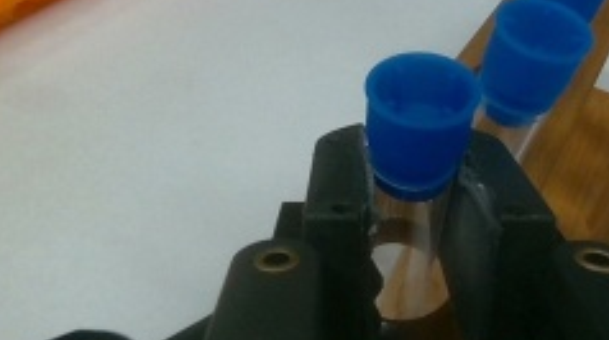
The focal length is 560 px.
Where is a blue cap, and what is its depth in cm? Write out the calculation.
Location: (420, 85)
Endpoints: (423, 54), (423, 200)
Apparent size = 200 - 54 = 146 px
Actual size ≈ 2.2 cm
Depth = focal length · actual size / apparent size = 560 · 2.2 / 146 = 8.4 cm
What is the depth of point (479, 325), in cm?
7.9
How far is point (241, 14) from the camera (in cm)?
30.7
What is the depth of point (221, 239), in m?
0.209
